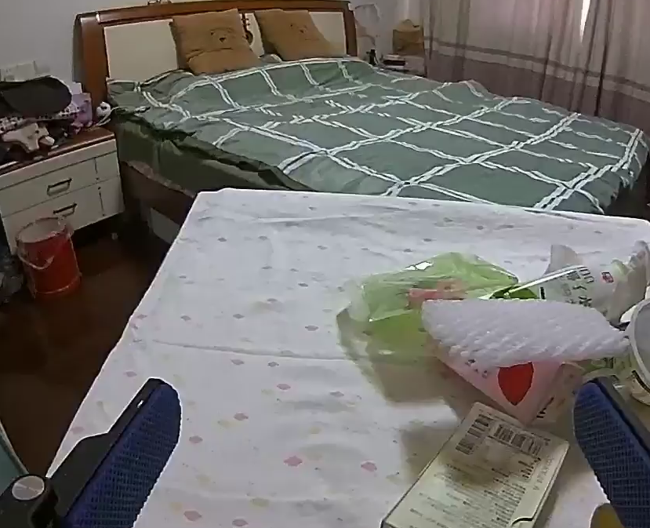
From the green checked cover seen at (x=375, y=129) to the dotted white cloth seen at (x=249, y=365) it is 1.42 m.
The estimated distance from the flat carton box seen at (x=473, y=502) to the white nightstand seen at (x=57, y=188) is 1.96 m.
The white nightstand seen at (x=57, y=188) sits 1.74 m from the camera.
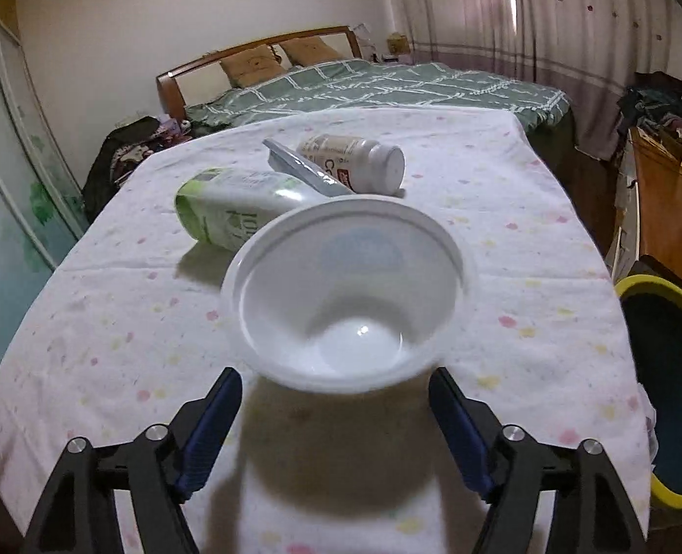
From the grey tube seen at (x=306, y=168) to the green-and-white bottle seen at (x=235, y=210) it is 0.06 m.
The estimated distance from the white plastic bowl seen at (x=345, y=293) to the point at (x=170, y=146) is 2.07 m.
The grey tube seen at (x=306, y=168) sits 0.21 m from the camera.
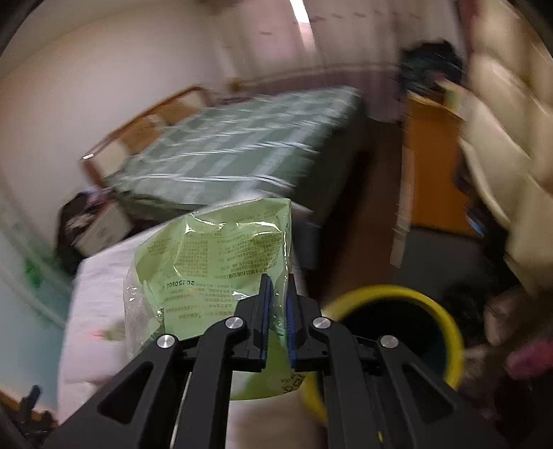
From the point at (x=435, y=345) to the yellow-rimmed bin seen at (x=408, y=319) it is 0.07 m.
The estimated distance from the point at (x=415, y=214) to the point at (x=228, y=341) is 0.61 m.
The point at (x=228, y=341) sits 0.07 m from the camera.
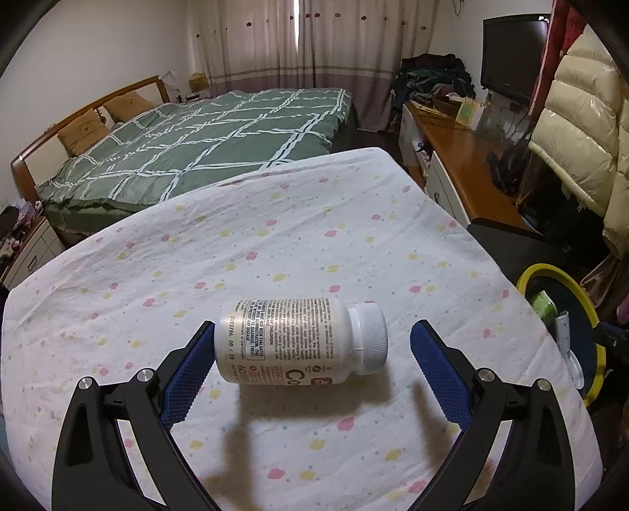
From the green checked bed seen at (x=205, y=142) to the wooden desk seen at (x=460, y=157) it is 1.08 m.
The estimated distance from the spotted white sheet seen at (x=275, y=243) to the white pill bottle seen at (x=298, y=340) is 0.11 m.
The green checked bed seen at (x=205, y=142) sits 0.89 m from the camera.
